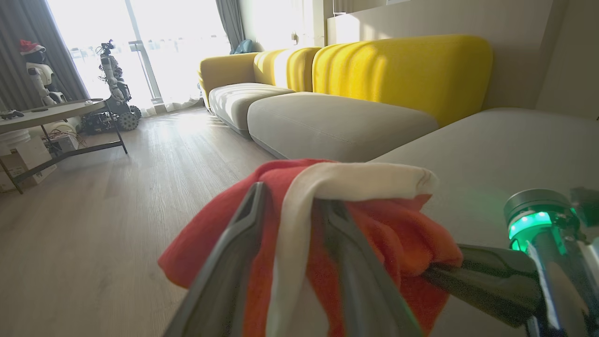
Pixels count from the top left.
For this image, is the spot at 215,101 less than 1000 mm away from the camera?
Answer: No.
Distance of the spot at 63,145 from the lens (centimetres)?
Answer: The camera is 200.7 cm from the spot at 63,145.
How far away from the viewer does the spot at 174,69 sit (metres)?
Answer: It's 3.333 m away.
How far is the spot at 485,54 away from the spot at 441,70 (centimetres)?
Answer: The distance is about 21.6 cm.
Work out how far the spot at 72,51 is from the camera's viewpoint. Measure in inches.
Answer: Roughly 105.8 in.
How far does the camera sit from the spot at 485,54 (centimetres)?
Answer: It's roughly 100.4 cm from the lens.
